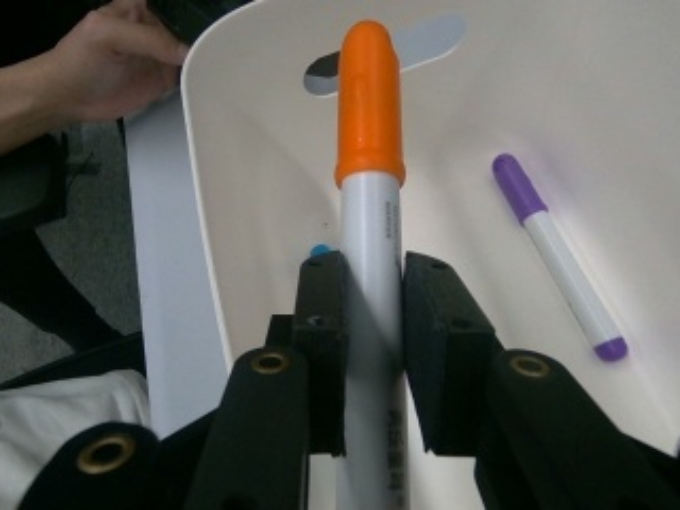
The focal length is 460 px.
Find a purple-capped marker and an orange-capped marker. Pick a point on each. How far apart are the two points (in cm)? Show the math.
Purple-capped marker: at (562, 260), depth ≈ 25.3 cm
Orange-capped marker: at (368, 200), depth ≈ 10.6 cm
Offset in the image plane ≈ 12.1 cm
Depth offset = 25.3 - 10.6 = 14.7 cm
Total distance = √(offset in the image plane² + depth offset²) = √(12.1² + 14.7²) = 19.0 cm
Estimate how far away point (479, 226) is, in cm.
28.1
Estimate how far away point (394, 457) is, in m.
0.085
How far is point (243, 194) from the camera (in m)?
0.210
